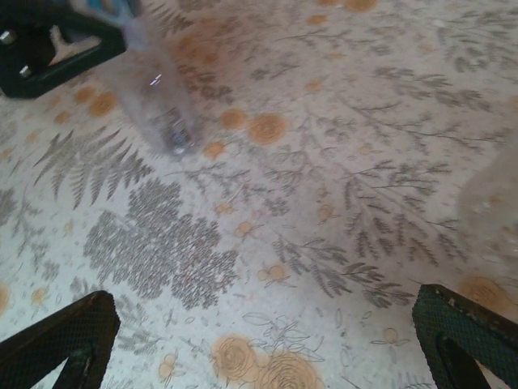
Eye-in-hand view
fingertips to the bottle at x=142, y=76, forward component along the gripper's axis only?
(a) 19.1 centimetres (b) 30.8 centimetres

a

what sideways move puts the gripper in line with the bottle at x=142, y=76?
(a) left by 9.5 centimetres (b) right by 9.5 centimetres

a

